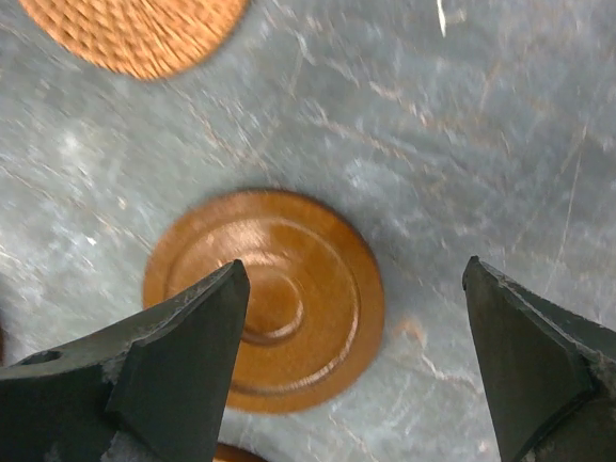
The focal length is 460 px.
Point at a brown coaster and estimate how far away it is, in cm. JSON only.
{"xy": [314, 323], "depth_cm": 21.2}
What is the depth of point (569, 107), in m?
0.197
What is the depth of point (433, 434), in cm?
23.8
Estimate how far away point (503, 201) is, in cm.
20.7
